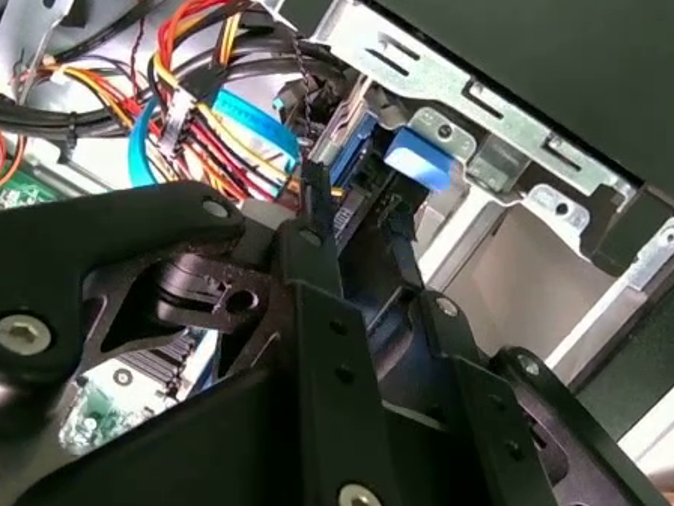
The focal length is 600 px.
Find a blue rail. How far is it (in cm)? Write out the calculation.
Pixel: (414, 157)
Endpoints: (391, 143), (451, 178)
Size in pixels = sqrt((451 - 391)**2 + (178 - 143)**2) = 69 px
Actual size ~ 1.7 cm
Distance from the camera = focal length * actual size / size in pixels = 600 * 1.7 / 69 = 14.8 cm
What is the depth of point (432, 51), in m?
0.131
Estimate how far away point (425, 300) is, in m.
0.124
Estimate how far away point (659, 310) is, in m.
0.142
